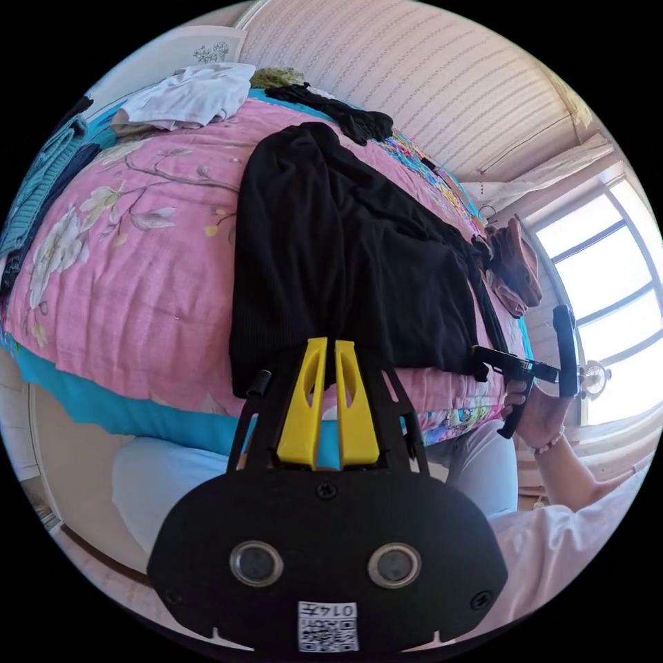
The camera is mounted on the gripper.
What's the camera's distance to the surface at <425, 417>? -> 25.5 cm
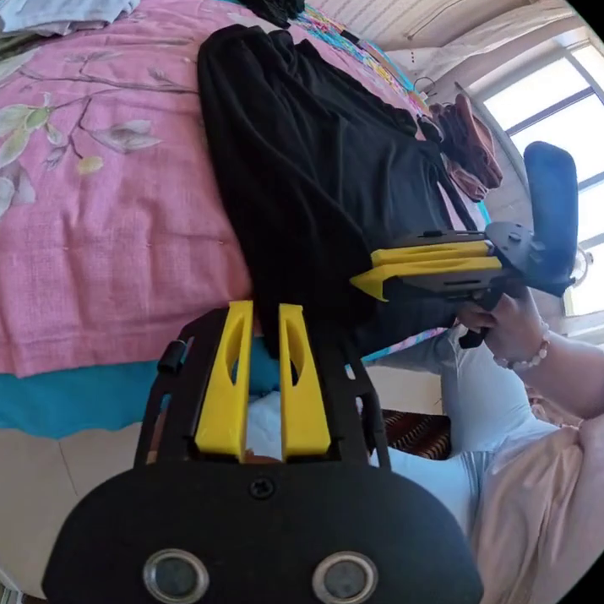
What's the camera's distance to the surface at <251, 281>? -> 16.6 cm
